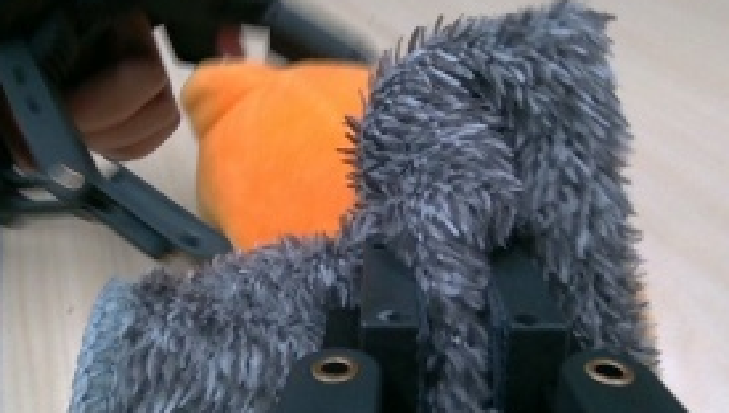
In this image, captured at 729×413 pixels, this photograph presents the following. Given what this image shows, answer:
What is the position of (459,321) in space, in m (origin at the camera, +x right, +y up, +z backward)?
(0.014, -0.016, -0.081)

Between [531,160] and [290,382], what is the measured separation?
0.05m

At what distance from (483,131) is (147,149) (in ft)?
0.59

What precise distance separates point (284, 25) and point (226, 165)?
2.13 inches

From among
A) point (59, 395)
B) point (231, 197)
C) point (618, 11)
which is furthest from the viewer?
point (618, 11)

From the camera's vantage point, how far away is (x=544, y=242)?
0.09 meters

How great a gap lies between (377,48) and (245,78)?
30.3 centimetres

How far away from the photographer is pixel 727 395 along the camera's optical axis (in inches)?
7.63

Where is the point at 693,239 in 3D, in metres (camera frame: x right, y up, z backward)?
(0.147, -0.015, -0.252)

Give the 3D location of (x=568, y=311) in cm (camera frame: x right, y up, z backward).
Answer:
(3.3, -1.7, -9.0)

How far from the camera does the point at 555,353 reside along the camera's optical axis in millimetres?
72

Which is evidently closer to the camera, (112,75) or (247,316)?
(247,316)

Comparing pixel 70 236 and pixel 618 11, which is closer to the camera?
pixel 70 236

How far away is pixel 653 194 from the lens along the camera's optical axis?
0.28 m

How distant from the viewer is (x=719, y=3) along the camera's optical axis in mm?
428

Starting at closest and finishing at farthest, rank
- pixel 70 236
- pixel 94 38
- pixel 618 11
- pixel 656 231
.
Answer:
pixel 94 38
pixel 656 231
pixel 70 236
pixel 618 11

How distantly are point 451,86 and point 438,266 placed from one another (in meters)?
0.03

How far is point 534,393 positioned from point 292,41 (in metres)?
0.13

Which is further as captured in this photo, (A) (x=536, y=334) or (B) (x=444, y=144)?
(B) (x=444, y=144)

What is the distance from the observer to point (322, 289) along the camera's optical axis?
3.63 inches

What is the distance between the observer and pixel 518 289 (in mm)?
79

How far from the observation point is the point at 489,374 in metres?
0.08

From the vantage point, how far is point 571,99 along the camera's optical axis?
3.57 inches
